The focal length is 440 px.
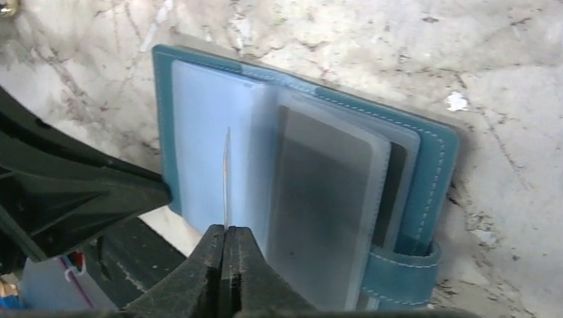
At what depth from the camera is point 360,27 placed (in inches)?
6.28

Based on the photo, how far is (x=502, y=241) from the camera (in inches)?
5.64

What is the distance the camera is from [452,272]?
15.8 cm

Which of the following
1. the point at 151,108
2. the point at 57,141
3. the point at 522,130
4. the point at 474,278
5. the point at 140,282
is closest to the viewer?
the point at 522,130

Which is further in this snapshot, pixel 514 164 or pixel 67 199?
pixel 67 199

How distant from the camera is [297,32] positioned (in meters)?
0.18

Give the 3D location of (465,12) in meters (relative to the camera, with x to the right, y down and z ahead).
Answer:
(0.054, -0.043, 0.135)

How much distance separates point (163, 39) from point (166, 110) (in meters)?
0.04

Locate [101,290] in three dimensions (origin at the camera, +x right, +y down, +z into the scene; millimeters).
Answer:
(-186, 136, 430)

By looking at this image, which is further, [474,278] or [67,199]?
[67,199]

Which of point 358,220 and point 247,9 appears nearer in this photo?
point 358,220

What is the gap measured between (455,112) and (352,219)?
0.05 meters

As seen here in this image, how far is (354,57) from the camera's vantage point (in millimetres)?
164

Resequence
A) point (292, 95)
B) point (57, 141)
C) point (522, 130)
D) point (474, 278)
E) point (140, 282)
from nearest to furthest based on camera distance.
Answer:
1. point (522, 130)
2. point (474, 278)
3. point (292, 95)
4. point (57, 141)
5. point (140, 282)

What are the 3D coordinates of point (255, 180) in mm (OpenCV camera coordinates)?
(-12, 10, 200)

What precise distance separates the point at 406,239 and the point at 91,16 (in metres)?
0.26

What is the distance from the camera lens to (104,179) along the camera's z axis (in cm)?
23.6

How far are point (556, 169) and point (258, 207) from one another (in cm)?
12.0

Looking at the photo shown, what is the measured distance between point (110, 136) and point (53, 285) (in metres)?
0.35

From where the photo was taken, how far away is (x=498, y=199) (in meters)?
0.14

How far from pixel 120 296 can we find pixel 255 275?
0.34m

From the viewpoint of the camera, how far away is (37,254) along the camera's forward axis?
0.24m

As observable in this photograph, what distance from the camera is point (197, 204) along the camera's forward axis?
23.8cm
